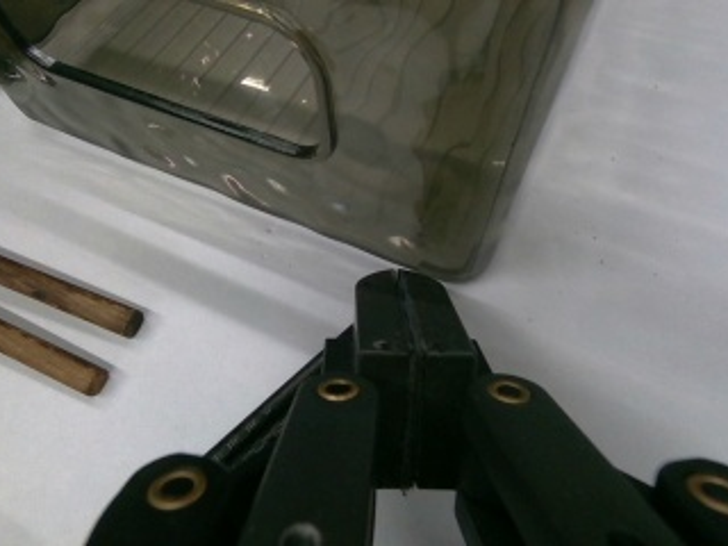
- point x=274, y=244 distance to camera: 5.0 inches.
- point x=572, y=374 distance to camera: 4.2 inches.
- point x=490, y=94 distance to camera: 2.7 inches.
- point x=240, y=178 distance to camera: 4.7 inches.
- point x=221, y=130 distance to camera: 4.1 inches.
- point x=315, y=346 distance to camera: 4.5 inches.
